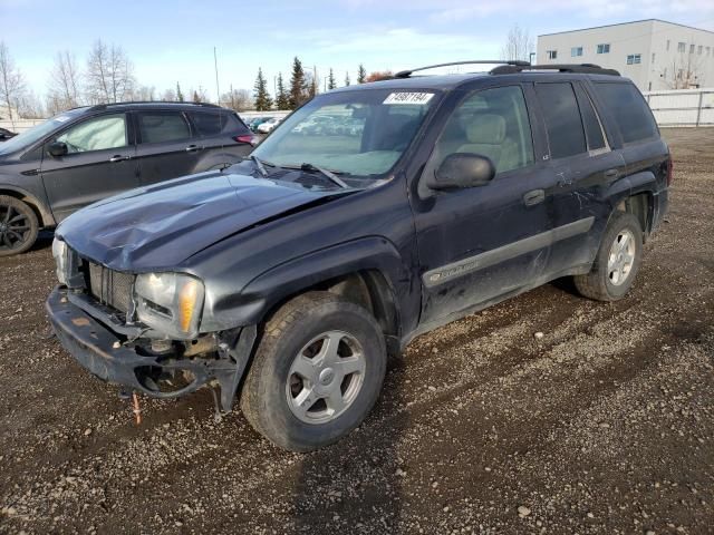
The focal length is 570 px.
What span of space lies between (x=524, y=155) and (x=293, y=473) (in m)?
2.53

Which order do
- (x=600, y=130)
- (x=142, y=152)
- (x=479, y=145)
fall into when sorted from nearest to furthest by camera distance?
(x=479, y=145) < (x=600, y=130) < (x=142, y=152)

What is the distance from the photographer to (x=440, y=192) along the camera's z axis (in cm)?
329

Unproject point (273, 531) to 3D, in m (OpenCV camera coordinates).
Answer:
(-0.36, 1.13, 2.44)

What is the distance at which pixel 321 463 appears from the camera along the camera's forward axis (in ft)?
9.49

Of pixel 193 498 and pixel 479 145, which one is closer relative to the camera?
pixel 193 498

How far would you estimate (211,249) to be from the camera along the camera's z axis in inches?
101

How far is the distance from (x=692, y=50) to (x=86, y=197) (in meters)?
78.5

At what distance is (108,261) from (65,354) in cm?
178

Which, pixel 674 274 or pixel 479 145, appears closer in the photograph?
pixel 479 145

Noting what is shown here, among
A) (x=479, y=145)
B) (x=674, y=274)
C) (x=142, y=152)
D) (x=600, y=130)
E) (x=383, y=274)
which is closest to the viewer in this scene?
(x=383, y=274)

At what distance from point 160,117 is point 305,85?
66.2m

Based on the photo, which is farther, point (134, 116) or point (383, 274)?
point (134, 116)

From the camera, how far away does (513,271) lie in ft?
12.6

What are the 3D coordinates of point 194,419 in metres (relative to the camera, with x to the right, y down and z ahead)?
(-0.93, 0.87, 3.26)

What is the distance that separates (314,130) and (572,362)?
7.94 feet

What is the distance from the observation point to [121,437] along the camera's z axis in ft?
10.2

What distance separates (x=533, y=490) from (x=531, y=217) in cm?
184

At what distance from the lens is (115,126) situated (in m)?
7.44

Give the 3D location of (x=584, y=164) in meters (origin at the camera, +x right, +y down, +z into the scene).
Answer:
(1.69, -0.77, 4.23)

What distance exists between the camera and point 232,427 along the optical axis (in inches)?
125

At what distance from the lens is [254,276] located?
2564 millimetres

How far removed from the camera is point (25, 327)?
464cm
